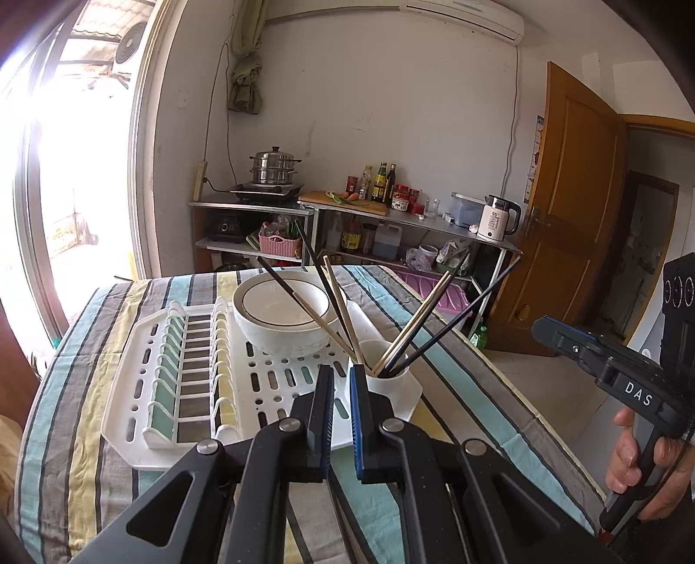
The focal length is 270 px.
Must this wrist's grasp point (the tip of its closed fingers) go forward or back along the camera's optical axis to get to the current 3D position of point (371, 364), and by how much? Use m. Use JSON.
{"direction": "forward", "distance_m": 0.171}

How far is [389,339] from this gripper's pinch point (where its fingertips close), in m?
0.315

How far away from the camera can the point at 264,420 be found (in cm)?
26.6

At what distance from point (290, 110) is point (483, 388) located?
1790mm

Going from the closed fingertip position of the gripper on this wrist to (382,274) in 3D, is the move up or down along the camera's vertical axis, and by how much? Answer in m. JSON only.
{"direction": "up", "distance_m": 0.107}

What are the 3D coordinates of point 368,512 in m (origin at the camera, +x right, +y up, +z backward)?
(0.022, -0.196, -0.193)

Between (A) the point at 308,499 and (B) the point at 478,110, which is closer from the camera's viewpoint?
(A) the point at 308,499

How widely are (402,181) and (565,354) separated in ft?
5.273

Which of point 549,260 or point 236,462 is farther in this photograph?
point 549,260

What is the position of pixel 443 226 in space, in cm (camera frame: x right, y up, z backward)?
(52.1, 40.4, -129.2)

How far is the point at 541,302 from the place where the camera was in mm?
1399

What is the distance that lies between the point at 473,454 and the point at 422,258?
1584 millimetres

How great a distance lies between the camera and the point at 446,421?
30.0 centimetres

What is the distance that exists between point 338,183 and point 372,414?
168.8 cm

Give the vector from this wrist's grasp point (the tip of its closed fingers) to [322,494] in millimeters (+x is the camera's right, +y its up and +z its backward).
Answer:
(-20, -147, -75)

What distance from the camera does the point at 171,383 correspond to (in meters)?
0.270

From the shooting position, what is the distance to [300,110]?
1.362 meters

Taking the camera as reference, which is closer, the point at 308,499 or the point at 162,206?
the point at 308,499

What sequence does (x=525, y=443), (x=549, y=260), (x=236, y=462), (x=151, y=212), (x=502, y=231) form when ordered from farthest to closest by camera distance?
(x=549, y=260)
(x=502, y=231)
(x=151, y=212)
(x=525, y=443)
(x=236, y=462)

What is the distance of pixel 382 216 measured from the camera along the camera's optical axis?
1.215 metres

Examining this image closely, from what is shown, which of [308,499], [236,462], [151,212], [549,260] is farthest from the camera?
[549,260]

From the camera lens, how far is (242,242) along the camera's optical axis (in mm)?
1446

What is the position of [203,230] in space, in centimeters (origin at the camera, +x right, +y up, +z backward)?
(-85.7, 44.5, -142.3)

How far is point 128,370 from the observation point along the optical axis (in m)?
0.264

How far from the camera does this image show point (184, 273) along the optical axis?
1.389 m

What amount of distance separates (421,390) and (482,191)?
163.0 centimetres

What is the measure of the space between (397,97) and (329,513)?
1844 millimetres
